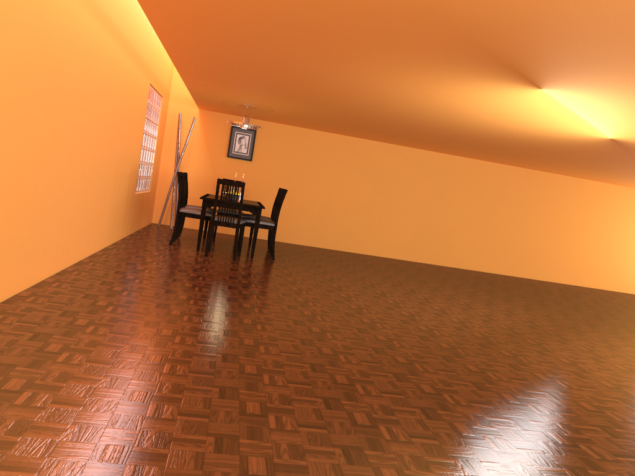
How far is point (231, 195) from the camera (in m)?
6.376
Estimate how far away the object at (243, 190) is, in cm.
615.6
